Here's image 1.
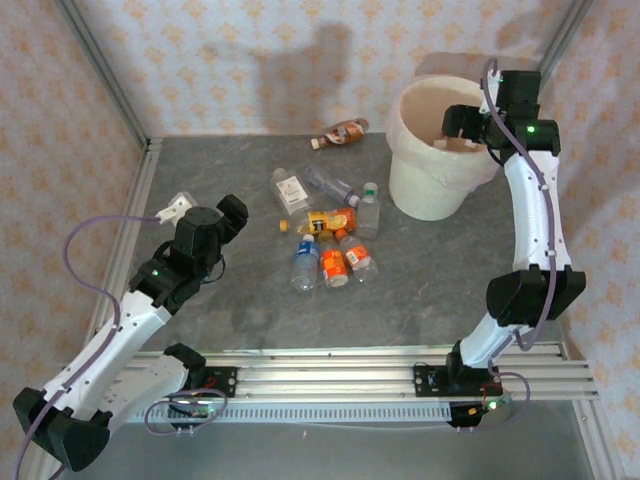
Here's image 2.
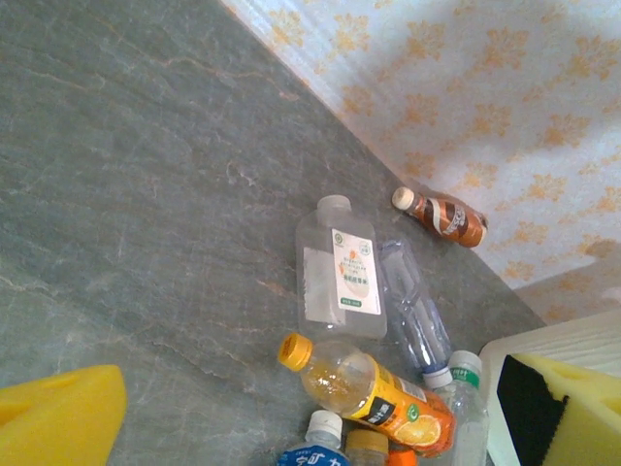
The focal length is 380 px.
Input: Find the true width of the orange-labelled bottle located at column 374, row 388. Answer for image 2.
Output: ~2.2 inches
